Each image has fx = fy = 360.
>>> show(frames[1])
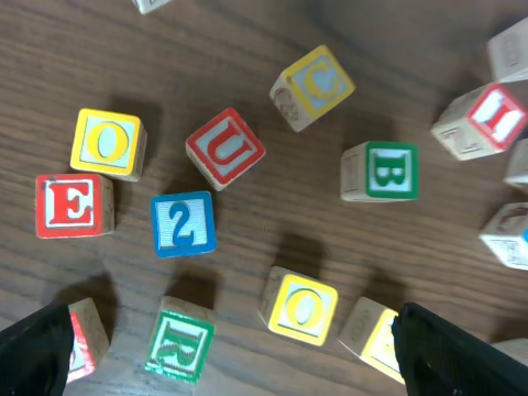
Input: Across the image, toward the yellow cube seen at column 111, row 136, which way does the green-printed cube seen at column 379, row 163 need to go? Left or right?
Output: Left
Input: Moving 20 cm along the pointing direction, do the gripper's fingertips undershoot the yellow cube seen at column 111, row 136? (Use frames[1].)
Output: No
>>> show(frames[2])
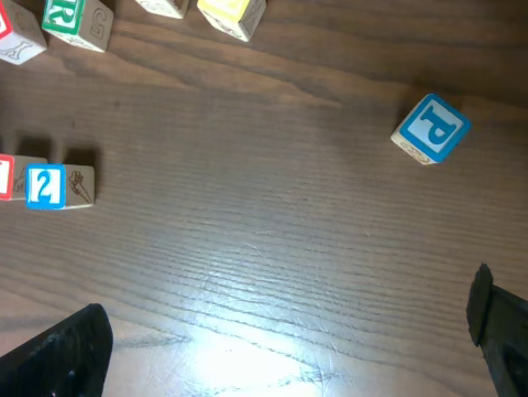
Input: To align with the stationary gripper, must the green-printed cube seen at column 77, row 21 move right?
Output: Yes
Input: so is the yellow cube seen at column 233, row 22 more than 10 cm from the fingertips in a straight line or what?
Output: Yes
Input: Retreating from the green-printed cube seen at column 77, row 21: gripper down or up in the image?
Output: Down
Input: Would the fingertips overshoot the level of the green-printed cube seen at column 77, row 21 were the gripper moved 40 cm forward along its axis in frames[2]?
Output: Yes
